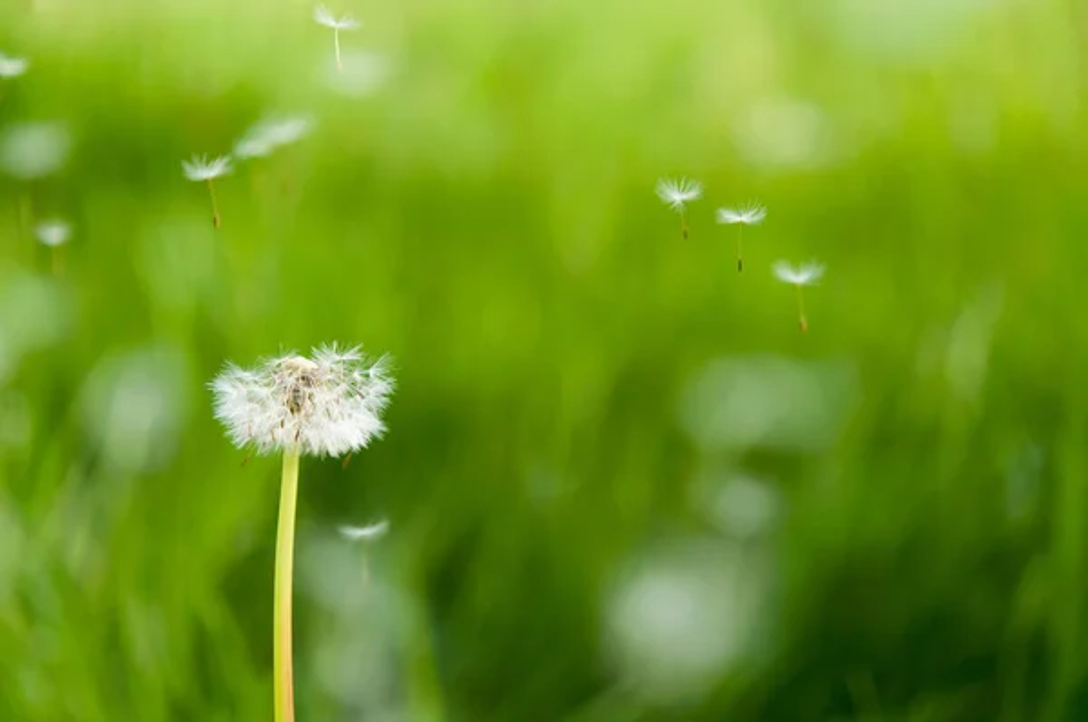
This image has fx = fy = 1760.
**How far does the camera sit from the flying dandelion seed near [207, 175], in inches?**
14.4 inches.

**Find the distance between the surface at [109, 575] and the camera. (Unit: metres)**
Approximately 0.350 metres.

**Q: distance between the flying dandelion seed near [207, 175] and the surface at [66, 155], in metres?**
I get 0.032 metres.

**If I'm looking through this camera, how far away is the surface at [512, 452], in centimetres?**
About 35.2 centimetres.

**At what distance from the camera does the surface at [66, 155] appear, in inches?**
Approximately 14.7 inches.

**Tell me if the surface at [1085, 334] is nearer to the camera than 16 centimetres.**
No.

